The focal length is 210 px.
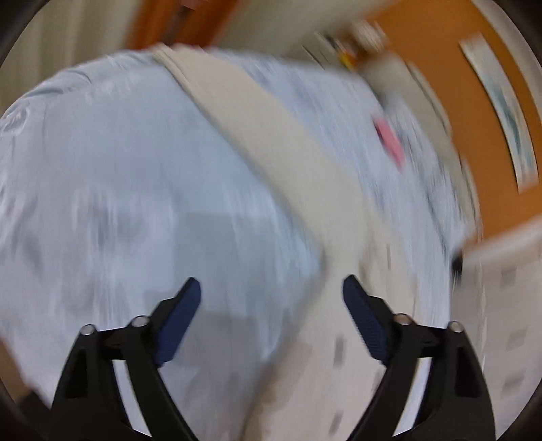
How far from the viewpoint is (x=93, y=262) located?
4.06 inches

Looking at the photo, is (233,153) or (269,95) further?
(269,95)

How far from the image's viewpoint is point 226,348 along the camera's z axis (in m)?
0.142

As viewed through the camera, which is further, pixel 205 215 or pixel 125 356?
pixel 205 215

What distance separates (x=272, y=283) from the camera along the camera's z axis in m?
0.189

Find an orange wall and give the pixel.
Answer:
[451,68]

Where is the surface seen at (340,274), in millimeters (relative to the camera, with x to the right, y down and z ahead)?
(92, 70, 256)

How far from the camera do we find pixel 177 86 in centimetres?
18.6

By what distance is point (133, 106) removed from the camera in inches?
5.88

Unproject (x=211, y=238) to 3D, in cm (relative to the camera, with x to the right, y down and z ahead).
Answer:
(-4.9, 1.5, 16.6)

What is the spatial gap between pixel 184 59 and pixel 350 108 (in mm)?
530

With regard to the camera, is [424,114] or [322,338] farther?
[424,114]

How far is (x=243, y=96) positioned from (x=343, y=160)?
0.219 m

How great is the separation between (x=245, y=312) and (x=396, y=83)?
1.706 m

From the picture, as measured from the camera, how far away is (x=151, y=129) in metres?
0.157

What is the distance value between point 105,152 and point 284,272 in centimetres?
19.9

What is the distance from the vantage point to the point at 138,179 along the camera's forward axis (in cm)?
14.1

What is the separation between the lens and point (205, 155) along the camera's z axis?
186 millimetres
